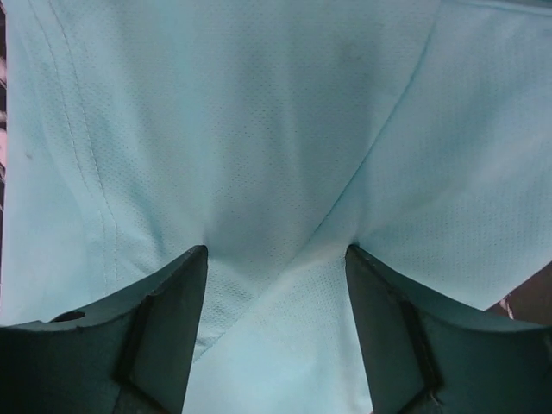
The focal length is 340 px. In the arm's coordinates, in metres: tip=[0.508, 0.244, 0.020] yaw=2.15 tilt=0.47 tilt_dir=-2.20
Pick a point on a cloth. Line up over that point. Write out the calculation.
Cloth: at (277, 133)
Where the gripper would land: (275, 253)
Offset right in the image ≈ 0.001 m
Offset up in the image ≈ 0.053 m
Image right, in the arm's axes = (cos(yaw), sin(yaw)) = (cos(2.15), sin(2.15)) = (-0.547, 0.837)
Image up, in the arm's axes = (-sin(yaw), cos(yaw)) = (-0.837, -0.547)
Move = offset right × image right + offset up × image up = 0.001 × (-0.547, 0.837) + 0.053 × (-0.837, -0.547) = (-0.045, -0.028) m
Goal = tip + move = (0.508, 0.244) + (-0.045, -0.028) = (0.463, 0.216) m
Distance to move = √((-0.045)² + (-0.028)²) = 0.053 m
Lined up before moving (within 0.02 m)? 0.053 ≥ 0.02, so no
